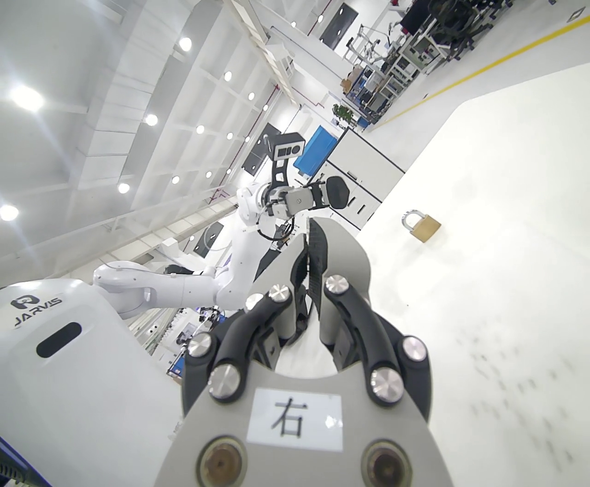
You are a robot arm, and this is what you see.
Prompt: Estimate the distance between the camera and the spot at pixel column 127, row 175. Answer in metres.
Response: That's 3.76 m.

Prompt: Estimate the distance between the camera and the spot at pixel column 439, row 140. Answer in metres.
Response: That's 0.56 m.

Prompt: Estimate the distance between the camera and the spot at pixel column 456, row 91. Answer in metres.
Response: That's 2.71 m.

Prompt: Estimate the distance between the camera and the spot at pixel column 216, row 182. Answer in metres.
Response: That's 6.32 m.

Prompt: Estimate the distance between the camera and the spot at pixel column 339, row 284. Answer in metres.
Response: That's 0.09 m.

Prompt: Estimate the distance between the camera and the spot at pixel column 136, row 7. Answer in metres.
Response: That's 2.19 m.

